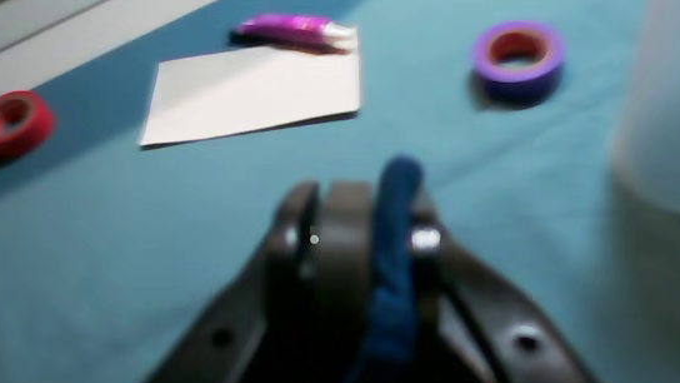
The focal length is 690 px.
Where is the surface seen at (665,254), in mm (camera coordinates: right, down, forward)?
(146, 28, 299)

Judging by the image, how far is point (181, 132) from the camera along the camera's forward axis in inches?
16.79

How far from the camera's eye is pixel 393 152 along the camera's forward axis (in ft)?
1.237

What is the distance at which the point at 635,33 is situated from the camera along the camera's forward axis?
15.67 inches

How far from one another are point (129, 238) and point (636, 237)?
260 millimetres

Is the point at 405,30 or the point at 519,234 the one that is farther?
the point at 405,30

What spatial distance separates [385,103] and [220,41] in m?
0.139

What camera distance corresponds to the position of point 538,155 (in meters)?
0.354

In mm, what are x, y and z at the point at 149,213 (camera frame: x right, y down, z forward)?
(-105, 13, 387)

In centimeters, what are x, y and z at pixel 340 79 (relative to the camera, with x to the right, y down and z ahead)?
(0.1, -6.6, 42.6)

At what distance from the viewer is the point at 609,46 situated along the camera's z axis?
0.395 metres

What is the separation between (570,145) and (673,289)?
3.79 inches

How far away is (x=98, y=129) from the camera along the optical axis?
1.468ft

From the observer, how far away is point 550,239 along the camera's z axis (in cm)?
31.7

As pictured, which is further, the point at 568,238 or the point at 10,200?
the point at 10,200

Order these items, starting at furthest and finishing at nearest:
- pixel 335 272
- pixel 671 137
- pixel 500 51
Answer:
1. pixel 500 51
2. pixel 671 137
3. pixel 335 272

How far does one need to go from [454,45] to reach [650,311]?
20.9cm

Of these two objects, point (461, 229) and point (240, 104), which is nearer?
point (461, 229)

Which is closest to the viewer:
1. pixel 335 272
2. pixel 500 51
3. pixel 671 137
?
pixel 335 272

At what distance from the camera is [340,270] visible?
0.315ft

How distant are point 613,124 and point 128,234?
0.266 metres

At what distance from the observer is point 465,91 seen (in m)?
0.397

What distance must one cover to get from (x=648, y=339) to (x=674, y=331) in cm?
1.2
